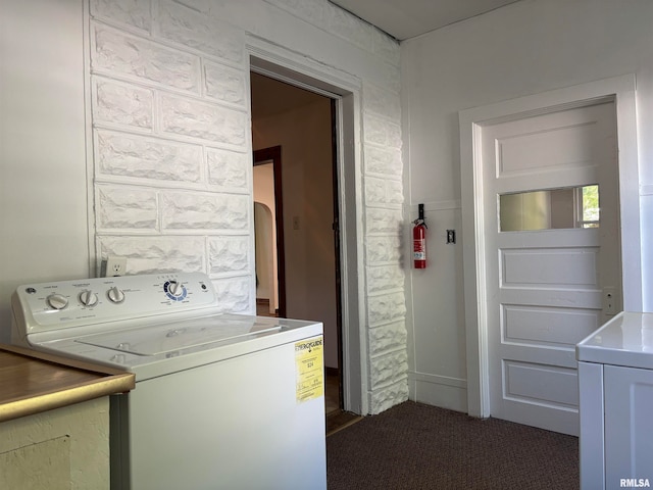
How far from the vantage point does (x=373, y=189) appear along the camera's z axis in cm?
295

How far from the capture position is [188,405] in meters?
1.11

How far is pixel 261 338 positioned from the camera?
1309 millimetres

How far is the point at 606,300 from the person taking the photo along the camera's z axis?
2486 mm

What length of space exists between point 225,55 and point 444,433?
2.22m

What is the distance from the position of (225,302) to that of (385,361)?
1314 mm

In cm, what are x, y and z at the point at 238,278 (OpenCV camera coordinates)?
(-39, 15, 214)

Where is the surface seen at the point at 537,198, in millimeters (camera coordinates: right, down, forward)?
(1188, -262, 2711)

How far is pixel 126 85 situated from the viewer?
1.76m

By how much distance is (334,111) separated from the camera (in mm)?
2949

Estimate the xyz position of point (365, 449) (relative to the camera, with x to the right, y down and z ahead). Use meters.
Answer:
(0.20, 1.05, 2.46)

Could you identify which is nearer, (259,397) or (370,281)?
(259,397)

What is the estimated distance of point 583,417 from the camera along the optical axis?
119cm

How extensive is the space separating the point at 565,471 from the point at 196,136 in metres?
2.20

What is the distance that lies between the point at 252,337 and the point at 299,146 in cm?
294

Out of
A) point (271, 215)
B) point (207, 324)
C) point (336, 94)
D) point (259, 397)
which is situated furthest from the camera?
point (271, 215)

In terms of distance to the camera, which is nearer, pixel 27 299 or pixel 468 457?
pixel 27 299

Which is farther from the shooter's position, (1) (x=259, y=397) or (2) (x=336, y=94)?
(2) (x=336, y=94)

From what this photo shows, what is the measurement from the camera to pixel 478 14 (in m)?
2.85

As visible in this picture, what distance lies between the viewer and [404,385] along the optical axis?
10.4 feet

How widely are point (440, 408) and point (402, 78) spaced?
2156 millimetres

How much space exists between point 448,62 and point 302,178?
1.54 meters

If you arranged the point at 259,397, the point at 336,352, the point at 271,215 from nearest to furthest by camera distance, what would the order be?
1. the point at 259,397
2. the point at 336,352
3. the point at 271,215
